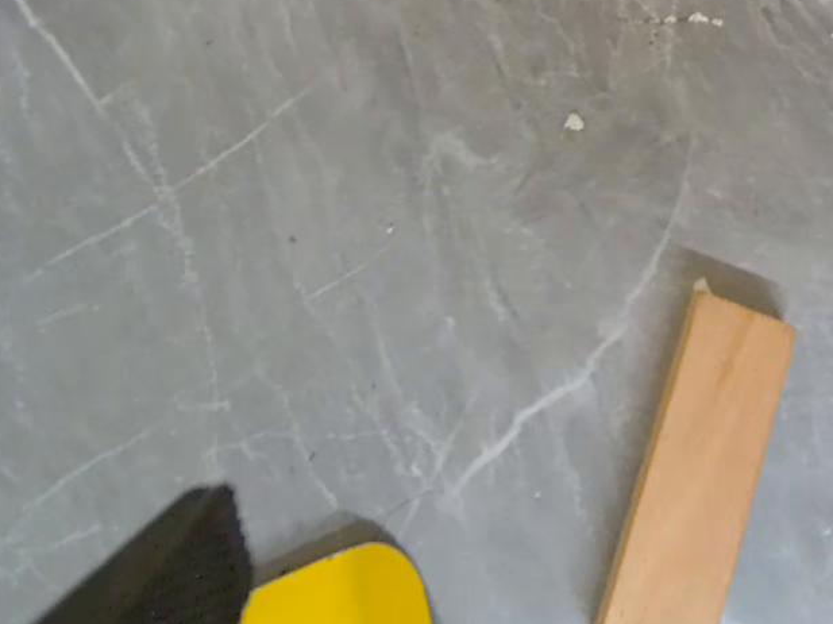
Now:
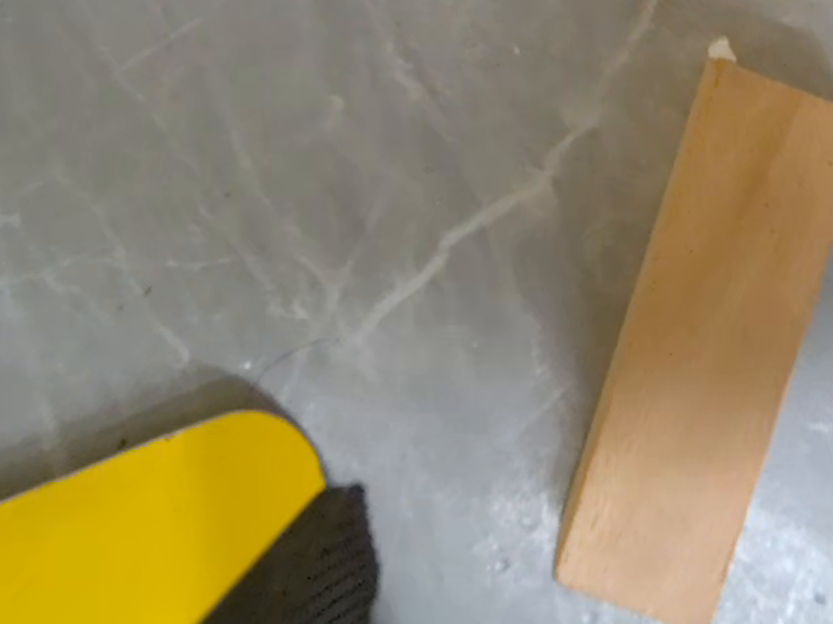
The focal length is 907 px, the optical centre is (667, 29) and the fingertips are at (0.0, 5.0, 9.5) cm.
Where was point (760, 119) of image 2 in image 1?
[728, 328]
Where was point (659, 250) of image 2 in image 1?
[662, 419]
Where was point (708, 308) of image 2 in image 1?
[695, 458]
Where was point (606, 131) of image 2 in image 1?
[627, 341]
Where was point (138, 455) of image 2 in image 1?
[292, 579]
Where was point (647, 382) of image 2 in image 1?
[655, 511]
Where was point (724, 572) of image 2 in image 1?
out of view
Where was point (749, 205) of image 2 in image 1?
[722, 385]
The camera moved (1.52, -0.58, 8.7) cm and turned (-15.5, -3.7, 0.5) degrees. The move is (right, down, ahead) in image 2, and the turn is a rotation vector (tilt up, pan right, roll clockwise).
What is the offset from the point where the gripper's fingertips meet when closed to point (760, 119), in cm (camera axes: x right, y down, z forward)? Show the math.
Same point in image 1: (728, 328)
Lens distortion: small, but non-square pixels can throw off triangulation
Estimated depth ≈ 13.1 cm
Right of the camera = (x - centre x) × depth / focal length = (760 - 667) × 13.1 / 907 = 1.3 cm
Down from the camera = (y - centre y) × depth / focal length = (119 - 29) × 13.1 / 907 = 1.3 cm
From the fingertips = (right, down, depth) - fingertips = (1.3, 1.3, 13.1) - (0.0, 5.0, 9.5) = (1.3, -3.7, 3.6) cm
Would closing now pinch that exact spot? no
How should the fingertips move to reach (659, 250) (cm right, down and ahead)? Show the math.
Same point in image 1: (662, 419)
Lens distortion: small, but non-square pixels can throw off triangulation
Estimated depth ≈ 13.1 cm
Right of the camera ≈ -0.1 cm
Down from the camera ≈ 3.0 cm
From the fingertips = (right, down, depth) - fingertips = (-0.1, 3.0, 13.1) - (0.0, 5.0, 9.5) = (-0.1, -2.0, 3.6) cm
Would closing now pinch that exact spot? no
